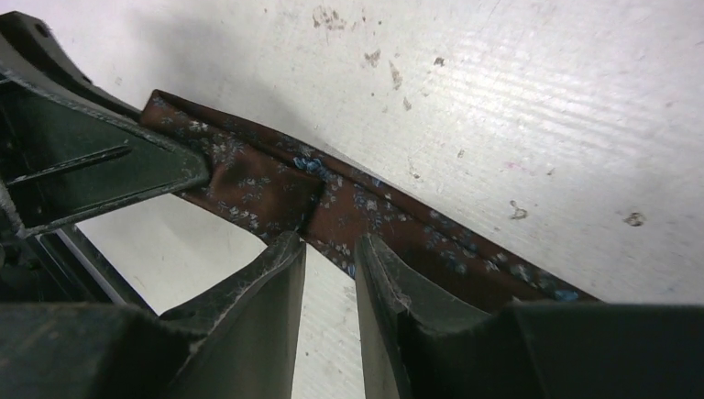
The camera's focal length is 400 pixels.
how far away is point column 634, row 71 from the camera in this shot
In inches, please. From the lens, point column 634, row 71 is about 5.4 inches away.
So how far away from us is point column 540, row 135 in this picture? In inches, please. The distance between the lens and point column 540, row 135 is 6.0 inches.
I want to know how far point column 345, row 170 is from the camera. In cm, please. The depth of point column 345, row 170 is 19.3 centimeters.
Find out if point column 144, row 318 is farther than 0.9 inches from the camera yes
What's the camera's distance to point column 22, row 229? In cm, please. Point column 22, row 229 has a depth from the camera of 16.0 centimeters.
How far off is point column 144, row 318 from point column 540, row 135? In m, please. The distance of point column 540, row 135 from point column 144, row 318 is about 0.153 meters.
